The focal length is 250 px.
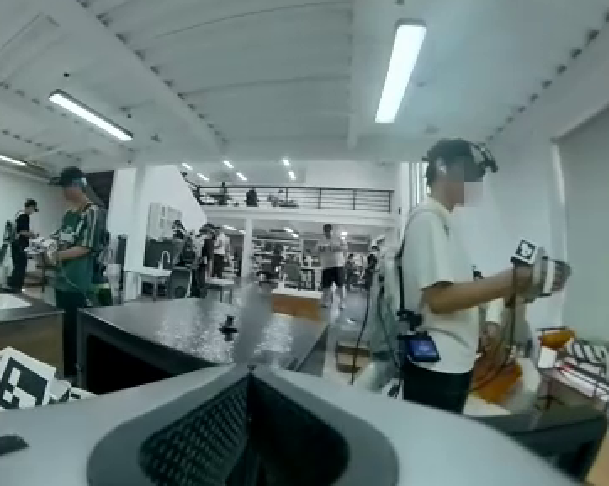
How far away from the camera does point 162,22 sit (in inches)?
54.35

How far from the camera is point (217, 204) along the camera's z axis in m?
4.898

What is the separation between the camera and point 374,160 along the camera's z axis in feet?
11.272

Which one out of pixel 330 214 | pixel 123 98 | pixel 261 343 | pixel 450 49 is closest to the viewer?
pixel 261 343

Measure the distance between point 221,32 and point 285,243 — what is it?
3874mm

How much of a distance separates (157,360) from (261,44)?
231.1cm

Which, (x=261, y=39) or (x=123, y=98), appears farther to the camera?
(x=123, y=98)

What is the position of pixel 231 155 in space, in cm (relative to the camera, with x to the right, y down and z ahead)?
(-107.2, -133.3, 360.9)

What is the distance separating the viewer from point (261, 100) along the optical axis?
256.4cm

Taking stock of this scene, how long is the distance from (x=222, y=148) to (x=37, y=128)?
10.139ft

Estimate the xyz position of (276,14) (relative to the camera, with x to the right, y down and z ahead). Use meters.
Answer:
(-0.124, -1.625, 1.452)

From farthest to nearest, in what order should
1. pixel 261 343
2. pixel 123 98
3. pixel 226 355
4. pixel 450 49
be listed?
pixel 123 98, pixel 450 49, pixel 261 343, pixel 226 355

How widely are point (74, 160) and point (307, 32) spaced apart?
458.7 centimetres

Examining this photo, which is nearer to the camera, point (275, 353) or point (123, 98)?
point (275, 353)

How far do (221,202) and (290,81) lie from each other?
3.164 meters

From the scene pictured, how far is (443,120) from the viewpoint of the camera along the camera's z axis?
2.750 m

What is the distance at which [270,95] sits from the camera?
2.475 metres

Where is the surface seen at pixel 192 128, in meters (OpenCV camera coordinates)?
(-1.360, -1.460, 2.829)

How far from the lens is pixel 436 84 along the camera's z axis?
2.147 metres

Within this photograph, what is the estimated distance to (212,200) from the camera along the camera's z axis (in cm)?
487.3

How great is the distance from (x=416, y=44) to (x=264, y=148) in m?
2.561

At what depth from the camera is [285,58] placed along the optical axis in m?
1.926

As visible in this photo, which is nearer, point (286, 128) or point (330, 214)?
point (286, 128)
